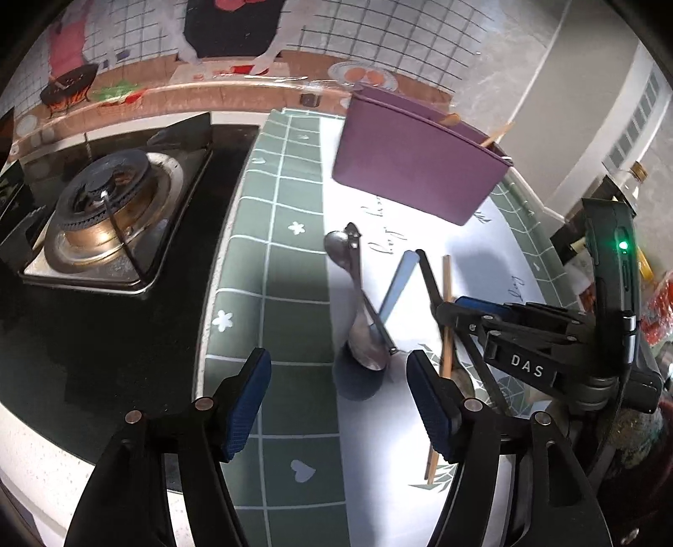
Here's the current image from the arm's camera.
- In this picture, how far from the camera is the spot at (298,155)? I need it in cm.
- About 28.9 centimetres.
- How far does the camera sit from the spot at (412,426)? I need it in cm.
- The depth is 15.4 centimetres.
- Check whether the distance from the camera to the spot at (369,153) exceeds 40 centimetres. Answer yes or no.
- no
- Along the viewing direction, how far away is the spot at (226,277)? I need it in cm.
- 17.5 centimetres from the camera.
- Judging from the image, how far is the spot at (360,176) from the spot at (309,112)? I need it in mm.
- Roughly 214 millimetres in a straight line.
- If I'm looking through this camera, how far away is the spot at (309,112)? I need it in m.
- About 0.364 metres.
